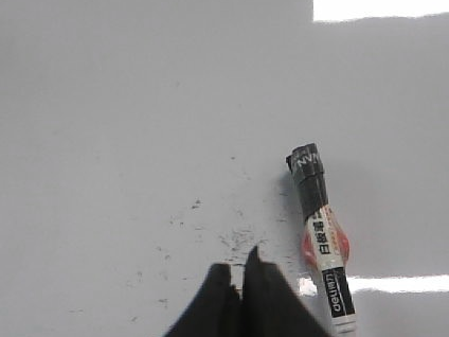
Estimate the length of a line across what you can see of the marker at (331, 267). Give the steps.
Real span: about 11.9 cm
Edge pixels: (292, 150), (355, 336)
Span in pixels = sqrt((355 - 292)^2 + (336 - 150)^2) = 196 px
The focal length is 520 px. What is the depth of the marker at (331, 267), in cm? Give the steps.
Distance = focal length * real span / span in pixels = 520 * 11.9 / 196 = 31.6 cm
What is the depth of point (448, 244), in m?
0.34
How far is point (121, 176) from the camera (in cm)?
36.0
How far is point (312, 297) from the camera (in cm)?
33.4
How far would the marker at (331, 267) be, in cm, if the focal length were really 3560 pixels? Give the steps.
Distance = focal length * real span / span in pixels = 3560 * 11.9 / 196 = 216.1 cm
